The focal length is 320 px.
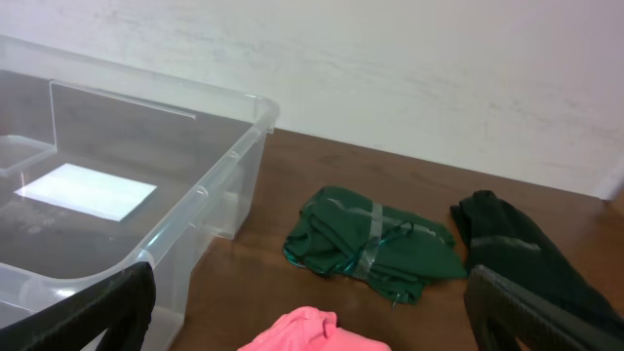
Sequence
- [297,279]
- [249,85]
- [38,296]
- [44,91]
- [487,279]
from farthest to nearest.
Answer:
[249,85]
[44,91]
[297,279]
[38,296]
[487,279]

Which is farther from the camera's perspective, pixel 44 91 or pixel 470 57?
pixel 470 57

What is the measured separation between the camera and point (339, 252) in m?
0.312

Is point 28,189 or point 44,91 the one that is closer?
point 28,189

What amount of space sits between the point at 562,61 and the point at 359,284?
1.664 feet

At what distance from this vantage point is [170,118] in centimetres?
36.6

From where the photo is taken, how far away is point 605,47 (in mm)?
499

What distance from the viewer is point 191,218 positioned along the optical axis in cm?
17.7

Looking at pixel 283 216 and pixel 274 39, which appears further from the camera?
pixel 274 39

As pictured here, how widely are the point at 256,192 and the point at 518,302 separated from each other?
0.378m

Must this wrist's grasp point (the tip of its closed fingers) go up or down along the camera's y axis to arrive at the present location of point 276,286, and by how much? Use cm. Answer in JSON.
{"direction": "down", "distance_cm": 7.3}

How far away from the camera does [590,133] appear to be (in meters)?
0.564

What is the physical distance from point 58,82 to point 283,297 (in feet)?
1.181

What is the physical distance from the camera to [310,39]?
1.770 ft

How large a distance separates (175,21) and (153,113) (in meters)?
0.274

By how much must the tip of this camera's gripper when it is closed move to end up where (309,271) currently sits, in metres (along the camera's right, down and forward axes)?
(0.001, 0.066, 0.232)

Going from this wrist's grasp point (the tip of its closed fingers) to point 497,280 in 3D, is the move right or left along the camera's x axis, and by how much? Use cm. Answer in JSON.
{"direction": "right", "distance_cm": 4.9}

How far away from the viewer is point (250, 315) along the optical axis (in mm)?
272

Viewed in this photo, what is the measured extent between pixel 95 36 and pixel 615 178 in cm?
101.7

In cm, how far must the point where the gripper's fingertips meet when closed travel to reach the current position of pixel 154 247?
9.0

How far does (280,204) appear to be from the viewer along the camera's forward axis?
1.371 ft

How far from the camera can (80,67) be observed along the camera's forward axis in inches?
14.15

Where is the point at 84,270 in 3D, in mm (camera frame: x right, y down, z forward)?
(-194, 83, 271)

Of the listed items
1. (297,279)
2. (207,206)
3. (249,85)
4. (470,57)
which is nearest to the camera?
(207,206)

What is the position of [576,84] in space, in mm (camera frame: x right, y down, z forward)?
(451, -152, 528)

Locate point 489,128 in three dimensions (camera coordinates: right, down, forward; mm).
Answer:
(333, -85, 579)

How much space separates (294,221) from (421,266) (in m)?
0.157
